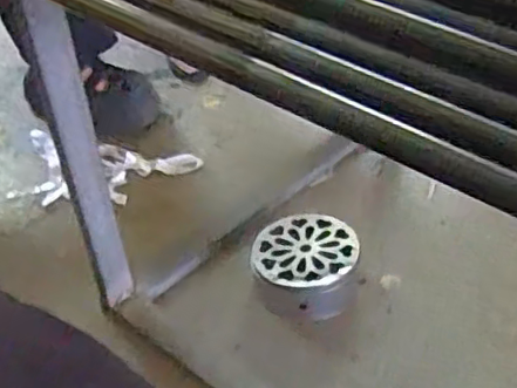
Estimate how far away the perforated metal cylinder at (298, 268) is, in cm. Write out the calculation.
Edge pixels: (249, 266), (359, 266)
Real size: about 14.5 cm
Apparent size = 359 - 249 = 110 px
Focal length: about 710 px
Distance from the camera = focal length * real size / apparent size = 710 * 14.5 / 110 = 93.6 cm
